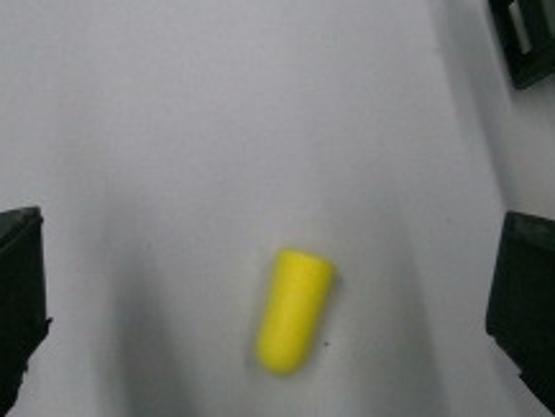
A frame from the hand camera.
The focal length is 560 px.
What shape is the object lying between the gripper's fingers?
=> A cylinder with one rounded end.
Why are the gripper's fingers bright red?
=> They aren't red; they're black.
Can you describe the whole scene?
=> A small yellow foam-like plug lies on a plain, pale grey-white surface. Dark gripper fingers come in from the left and right edges. Part of a black object with an opening shows in the top right corner.
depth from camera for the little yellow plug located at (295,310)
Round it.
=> 11 centimetres
